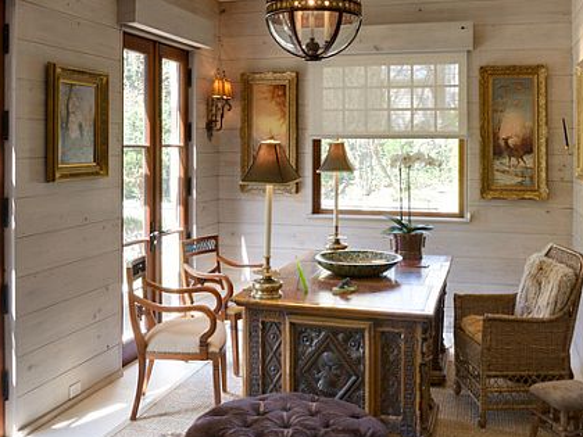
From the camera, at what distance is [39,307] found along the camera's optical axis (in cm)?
418

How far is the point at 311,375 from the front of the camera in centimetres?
389

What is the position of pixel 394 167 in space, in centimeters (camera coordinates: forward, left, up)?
(652, -83, 41)

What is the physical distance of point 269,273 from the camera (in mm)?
3996

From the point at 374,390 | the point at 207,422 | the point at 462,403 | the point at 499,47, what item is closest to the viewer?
the point at 207,422

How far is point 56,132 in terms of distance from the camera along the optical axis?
13.8ft

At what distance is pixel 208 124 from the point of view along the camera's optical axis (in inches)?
254

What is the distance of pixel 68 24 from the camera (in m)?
4.38

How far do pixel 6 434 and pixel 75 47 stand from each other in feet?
6.98

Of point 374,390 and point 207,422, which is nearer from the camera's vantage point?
point 207,422

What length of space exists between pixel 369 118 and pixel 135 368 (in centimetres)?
271

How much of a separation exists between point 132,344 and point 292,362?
1.91 meters

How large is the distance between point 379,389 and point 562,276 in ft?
3.96

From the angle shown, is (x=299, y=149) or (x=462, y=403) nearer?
(x=462, y=403)

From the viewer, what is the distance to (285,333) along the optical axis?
389 cm

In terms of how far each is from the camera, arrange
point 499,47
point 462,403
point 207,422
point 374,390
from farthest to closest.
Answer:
point 499,47 → point 462,403 → point 374,390 → point 207,422

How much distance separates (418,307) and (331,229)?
2.87m

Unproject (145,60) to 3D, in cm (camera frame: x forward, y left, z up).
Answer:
(552, 102, 109)

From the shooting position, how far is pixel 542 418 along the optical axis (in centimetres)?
392

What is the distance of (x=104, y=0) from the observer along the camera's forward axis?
4776 millimetres

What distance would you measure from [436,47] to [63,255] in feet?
10.9

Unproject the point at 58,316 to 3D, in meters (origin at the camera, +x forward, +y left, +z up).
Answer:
(4.38, 1.30, -0.55)

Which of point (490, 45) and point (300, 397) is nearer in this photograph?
point (300, 397)
